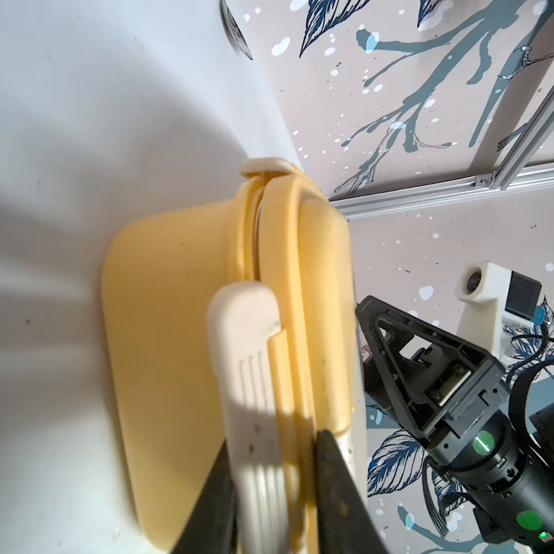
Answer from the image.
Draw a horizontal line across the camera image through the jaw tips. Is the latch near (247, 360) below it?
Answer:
no
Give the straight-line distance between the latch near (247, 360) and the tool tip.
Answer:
about 4.3 cm
